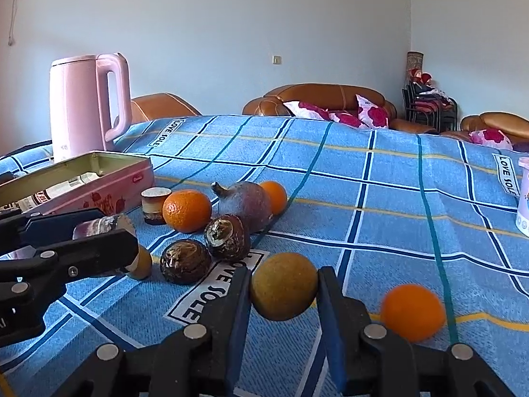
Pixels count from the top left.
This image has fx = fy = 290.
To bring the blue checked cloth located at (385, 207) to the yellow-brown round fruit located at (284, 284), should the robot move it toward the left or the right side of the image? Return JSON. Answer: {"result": "left"}
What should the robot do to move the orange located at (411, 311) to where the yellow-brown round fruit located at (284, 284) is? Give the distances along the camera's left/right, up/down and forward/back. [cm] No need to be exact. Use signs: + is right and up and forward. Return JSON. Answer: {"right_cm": -7, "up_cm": 3, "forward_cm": -3}
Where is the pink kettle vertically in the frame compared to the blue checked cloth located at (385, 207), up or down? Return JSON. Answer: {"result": "up"}
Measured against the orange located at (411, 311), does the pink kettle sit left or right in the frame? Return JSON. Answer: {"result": "left"}
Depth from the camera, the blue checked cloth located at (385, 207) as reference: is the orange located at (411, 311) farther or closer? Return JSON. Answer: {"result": "closer"}
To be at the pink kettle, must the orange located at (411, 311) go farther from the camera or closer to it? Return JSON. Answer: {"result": "farther"}
